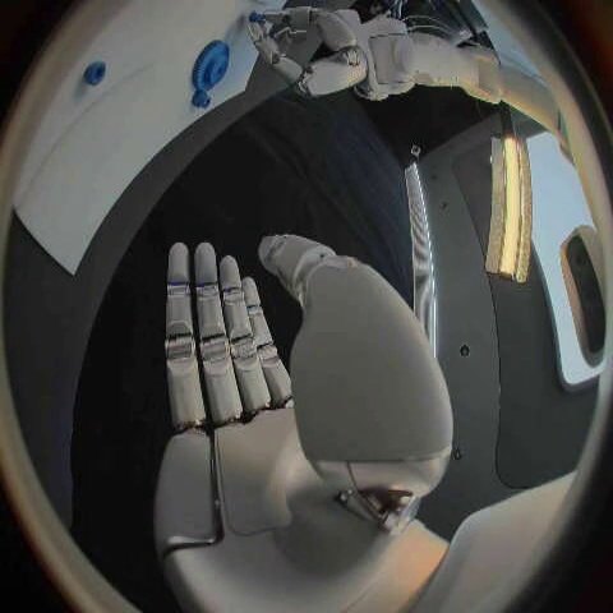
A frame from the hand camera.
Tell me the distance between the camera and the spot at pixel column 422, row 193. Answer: 1.85 m.
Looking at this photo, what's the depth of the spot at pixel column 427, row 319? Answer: 1.45 m.
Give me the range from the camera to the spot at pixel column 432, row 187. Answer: 1.71 m.
